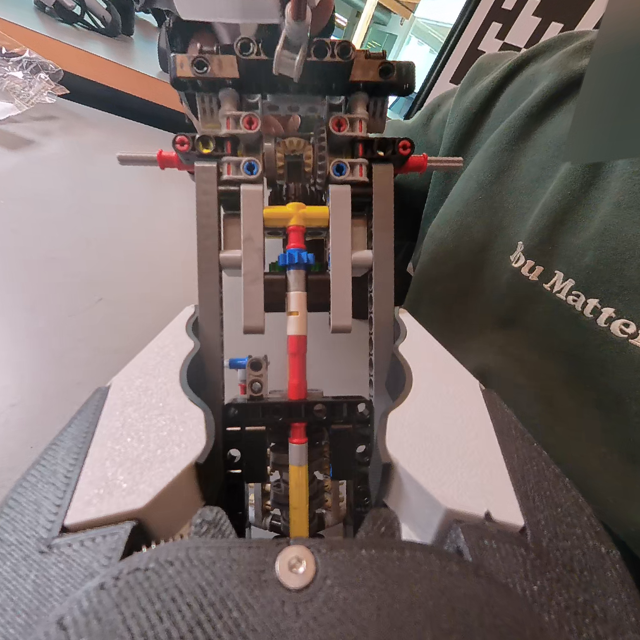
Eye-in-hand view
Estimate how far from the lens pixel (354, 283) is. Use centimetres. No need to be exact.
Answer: 19 cm
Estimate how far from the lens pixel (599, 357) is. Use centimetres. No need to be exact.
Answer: 23 cm
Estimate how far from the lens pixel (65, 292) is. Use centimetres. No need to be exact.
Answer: 22 cm
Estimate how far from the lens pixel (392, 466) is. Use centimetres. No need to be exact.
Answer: 7 cm
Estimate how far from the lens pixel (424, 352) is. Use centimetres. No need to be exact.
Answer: 11 cm
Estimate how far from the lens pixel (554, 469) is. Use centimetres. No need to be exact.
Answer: 7 cm
